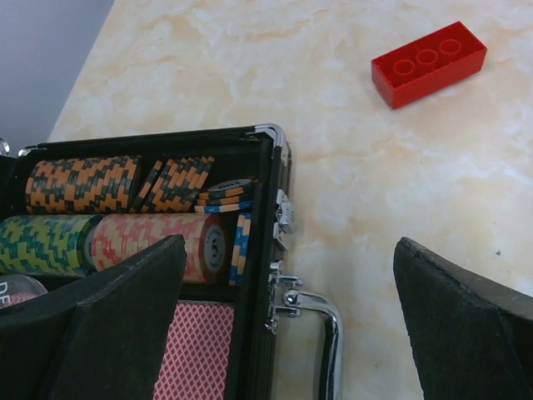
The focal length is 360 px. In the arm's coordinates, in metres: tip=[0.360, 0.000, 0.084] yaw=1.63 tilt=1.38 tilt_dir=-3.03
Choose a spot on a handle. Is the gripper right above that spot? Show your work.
Handle: at (302, 300)
Spot straight below the gripper: (312, 289)
Error right in the image ~ -0.002 m
Error up in the image ~ -0.012 m
Image right, in the arm's axes = (cos(yaw), sin(yaw)) = (cos(1.63), sin(1.63)) = (-0.059, 0.998)
Image up, in the arm's axes = (-sin(yaw), cos(yaw)) = (-0.998, -0.059)
Move = error right * image right + error up * image up = -0.002 * (-0.059, 0.998) + (-0.012) * (-0.998, -0.059) = (0.012, -0.001) m
Goal = tip + move = (0.360, 0.000) + (0.012, -0.001) = (0.372, -0.001) m
Distance to move = sqrt(0.012**2 + (-0.001)**2) = 0.012 m
Lined up (within 0.02 m)? 0.012 < 0.02, so yes
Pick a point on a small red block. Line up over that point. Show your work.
Small red block: at (425, 66)
Spot straight below the gripper: (312, 289)
Error right in the image ~ 0.082 m
Error up in the image ~ 0.132 m
Image right, in the arm's axes = (cos(yaw), sin(yaw)) = (cos(1.63), sin(1.63)) = (-0.059, 0.998)
Image up, in the arm's axes = (-sin(yaw), cos(yaw)) = (-0.998, -0.059)
Move = error right * image right + error up * image up = 0.082 * (-0.059, 0.998) + 0.132 * (-0.998, -0.059) = (-0.137, 0.074) m
Goal = tip + move = (0.360, 0.000) + (-0.137, 0.074) = (0.223, 0.074) m
Distance to move = sqrt((-0.137)**2 + 0.074**2) = 0.156 m
Lined up to begin with (within 0.02 m)? 0.156 >= 0.02, so no
